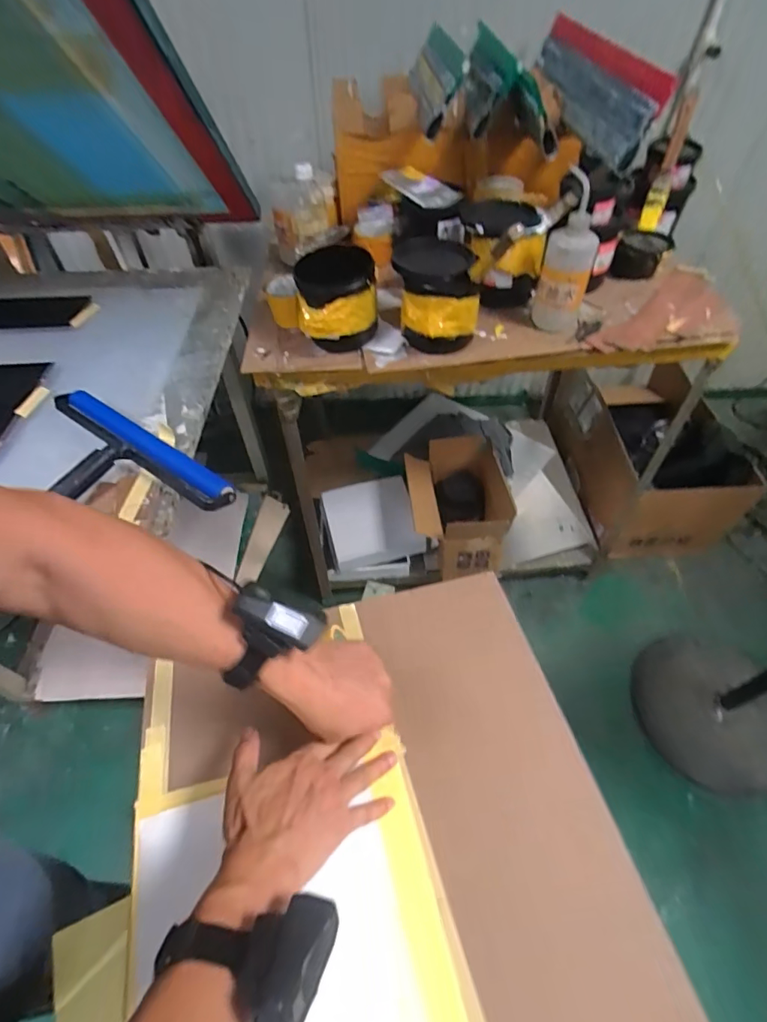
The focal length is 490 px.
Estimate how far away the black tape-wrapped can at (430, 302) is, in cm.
77.2
